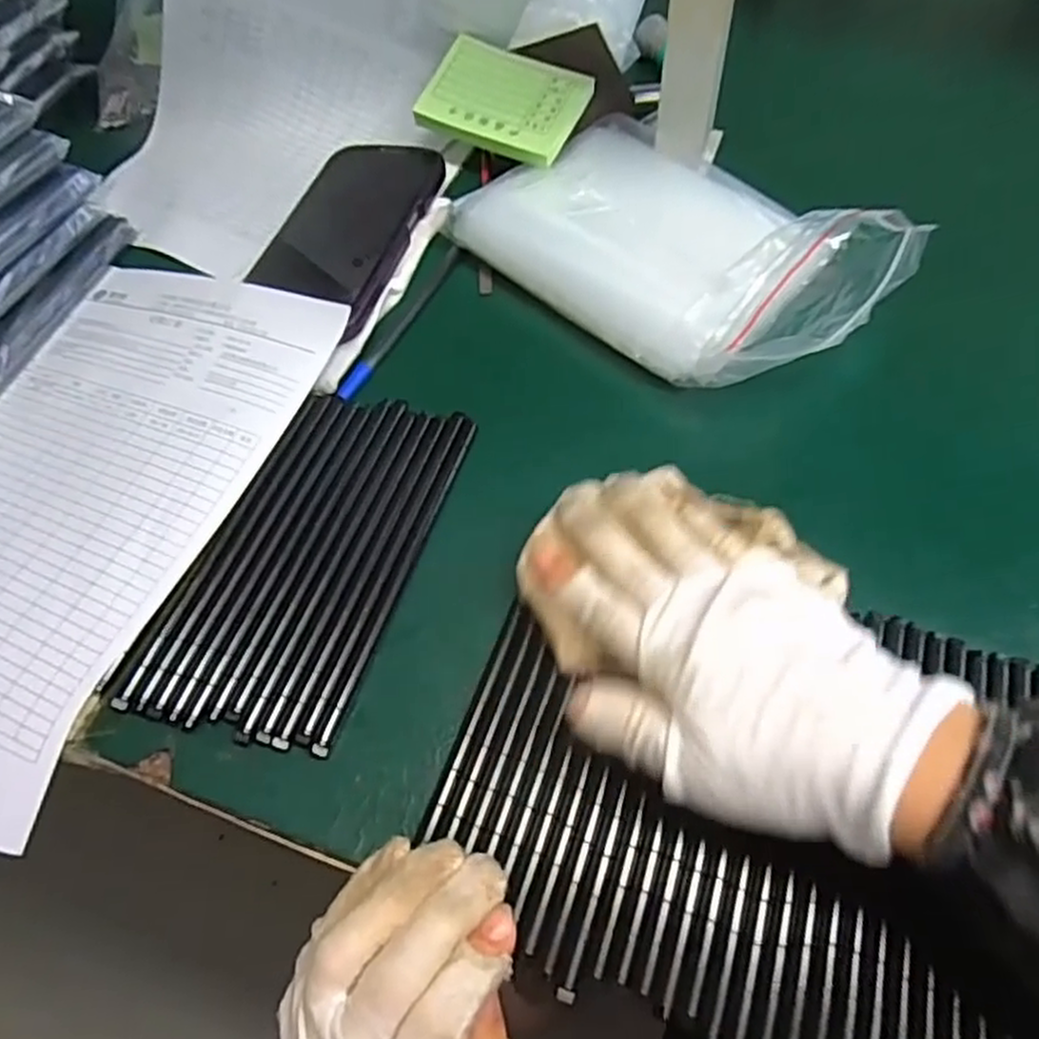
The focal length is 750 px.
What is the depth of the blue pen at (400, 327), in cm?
42.0
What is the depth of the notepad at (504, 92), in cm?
47.3
